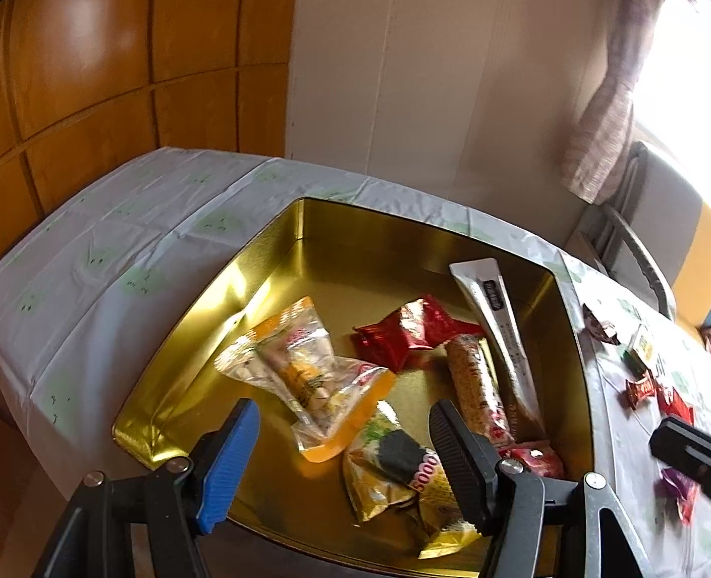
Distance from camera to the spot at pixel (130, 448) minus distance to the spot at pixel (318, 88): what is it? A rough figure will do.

about -104 cm

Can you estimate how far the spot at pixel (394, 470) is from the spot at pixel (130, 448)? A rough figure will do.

about 15 cm

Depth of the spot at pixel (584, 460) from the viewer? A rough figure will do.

about 14 cm

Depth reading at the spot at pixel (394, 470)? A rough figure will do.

about 14 cm

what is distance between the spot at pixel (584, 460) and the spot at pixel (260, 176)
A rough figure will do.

about 52 cm

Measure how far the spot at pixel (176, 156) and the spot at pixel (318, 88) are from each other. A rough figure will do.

about 90 cm

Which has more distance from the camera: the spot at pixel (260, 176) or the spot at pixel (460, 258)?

the spot at pixel (260, 176)

